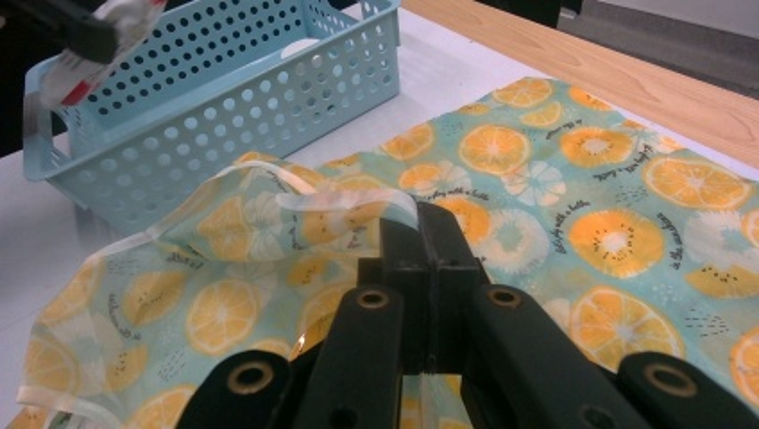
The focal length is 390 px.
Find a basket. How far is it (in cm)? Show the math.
Position in the image: (222, 99)
Opposite edges: (25, 172), (398, 21)
Apparent size = √((398 − 25)² + (172 − 21)²) = 402 px
Real size ≈ 28.1 cm
Depth = focal length × real size / apparent size = 390 × 28.1 / 402 = 27.3 cm
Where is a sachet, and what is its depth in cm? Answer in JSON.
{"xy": [81, 61], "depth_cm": 22.1}
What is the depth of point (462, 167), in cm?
29.1
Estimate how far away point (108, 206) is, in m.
0.274
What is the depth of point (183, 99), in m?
0.436
